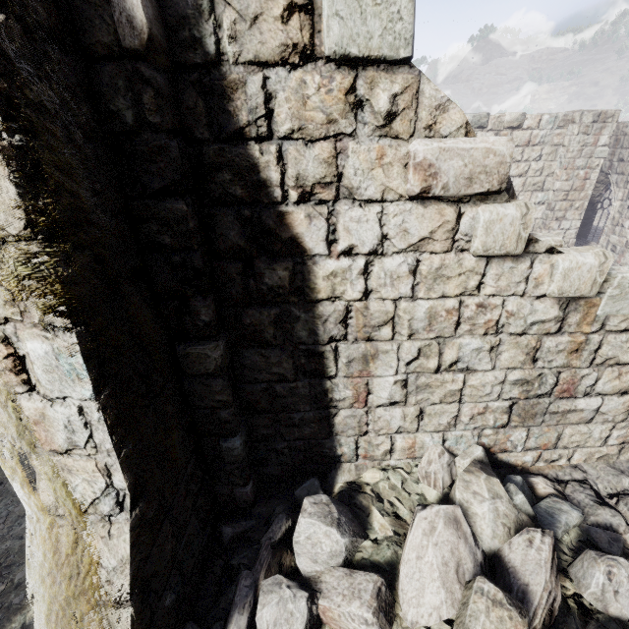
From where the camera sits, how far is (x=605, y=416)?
3.56 metres

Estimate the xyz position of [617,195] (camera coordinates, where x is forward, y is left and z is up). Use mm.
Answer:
(13023, -12555, 4945)

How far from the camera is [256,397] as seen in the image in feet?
10.4

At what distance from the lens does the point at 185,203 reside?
2086 mm

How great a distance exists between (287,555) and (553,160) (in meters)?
13.6

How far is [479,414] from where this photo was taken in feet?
11.3

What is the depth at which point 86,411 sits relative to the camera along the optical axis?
1707mm

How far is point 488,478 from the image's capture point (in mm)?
2977

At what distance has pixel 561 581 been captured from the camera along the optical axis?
2.61 m

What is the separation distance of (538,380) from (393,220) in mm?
2379

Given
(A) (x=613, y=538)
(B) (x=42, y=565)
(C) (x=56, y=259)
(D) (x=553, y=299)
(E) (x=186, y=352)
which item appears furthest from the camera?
(A) (x=613, y=538)

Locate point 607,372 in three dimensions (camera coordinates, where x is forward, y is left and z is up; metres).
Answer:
(3.26, -3.04, -0.61)

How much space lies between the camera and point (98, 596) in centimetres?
175

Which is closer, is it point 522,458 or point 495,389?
point 495,389

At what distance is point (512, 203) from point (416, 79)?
115 cm

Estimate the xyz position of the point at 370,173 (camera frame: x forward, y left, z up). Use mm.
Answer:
(2277, -402, 1021)

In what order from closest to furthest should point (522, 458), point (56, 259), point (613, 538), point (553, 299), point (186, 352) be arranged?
point (56, 259) → point (186, 352) → point (553, 299) → point (613, 538) → point (522, 458)

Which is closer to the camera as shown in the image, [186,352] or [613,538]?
[186,352]

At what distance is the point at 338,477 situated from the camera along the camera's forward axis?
3.61m

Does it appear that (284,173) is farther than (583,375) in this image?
No

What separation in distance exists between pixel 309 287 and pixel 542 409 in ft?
9.75

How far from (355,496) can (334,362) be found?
149 centimetres

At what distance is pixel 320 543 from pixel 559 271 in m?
3.08
